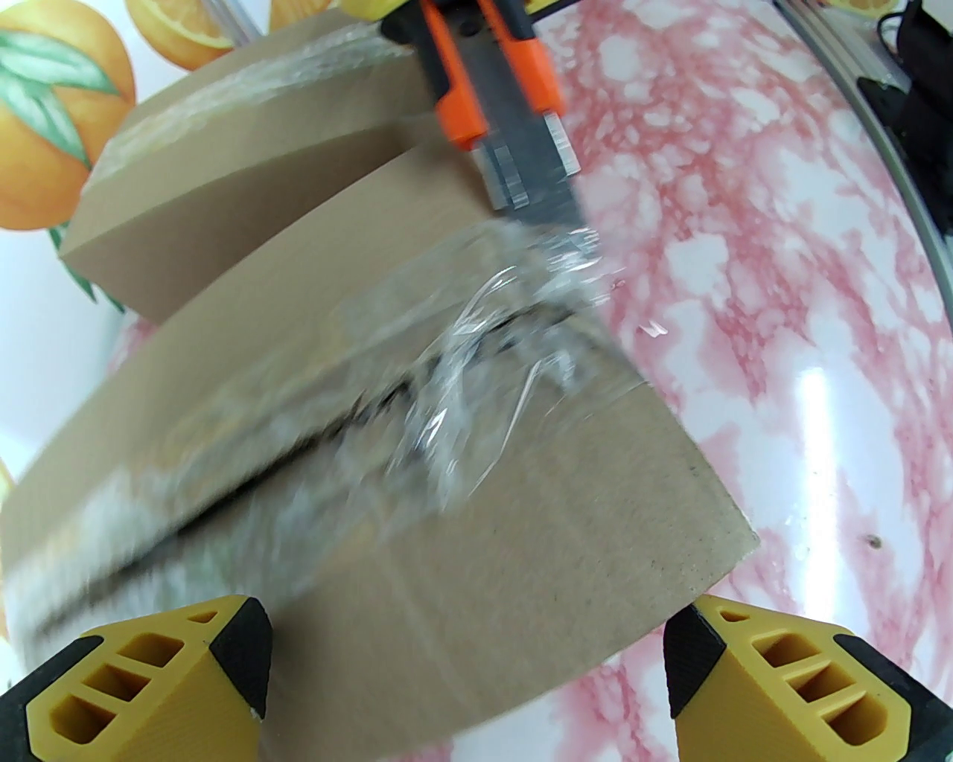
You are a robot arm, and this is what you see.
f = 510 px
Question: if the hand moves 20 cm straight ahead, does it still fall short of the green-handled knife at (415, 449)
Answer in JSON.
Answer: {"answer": null}

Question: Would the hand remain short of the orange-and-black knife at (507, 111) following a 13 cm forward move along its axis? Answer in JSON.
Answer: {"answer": false}

